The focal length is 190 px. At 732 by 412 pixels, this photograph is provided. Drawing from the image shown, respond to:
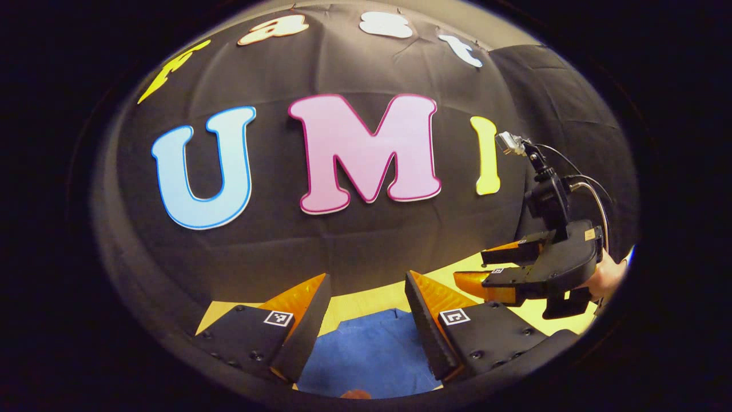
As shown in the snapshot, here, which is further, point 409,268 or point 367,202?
point 409,268

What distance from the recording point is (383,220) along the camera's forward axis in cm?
47.7

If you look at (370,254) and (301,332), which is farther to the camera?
(370,254)

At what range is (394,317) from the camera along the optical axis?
1.243 feet

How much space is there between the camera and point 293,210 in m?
0.416

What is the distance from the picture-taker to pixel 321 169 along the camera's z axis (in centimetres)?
40.3

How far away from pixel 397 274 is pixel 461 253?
0.865 feet

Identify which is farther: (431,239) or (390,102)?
(431,239)

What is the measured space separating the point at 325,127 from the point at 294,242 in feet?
1.074

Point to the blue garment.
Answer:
(369, 357)

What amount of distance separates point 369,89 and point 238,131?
35.0 centimetres

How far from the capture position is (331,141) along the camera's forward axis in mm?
389

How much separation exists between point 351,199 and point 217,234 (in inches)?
15.42

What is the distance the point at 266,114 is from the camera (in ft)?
1.110

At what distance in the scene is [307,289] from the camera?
111 millimetres

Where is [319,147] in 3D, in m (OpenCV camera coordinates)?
(-0.106, -0.163, 0.388)

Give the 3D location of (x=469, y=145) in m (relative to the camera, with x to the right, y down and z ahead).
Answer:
(0.323, -0.233, 0.472)

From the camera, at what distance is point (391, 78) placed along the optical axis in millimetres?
370
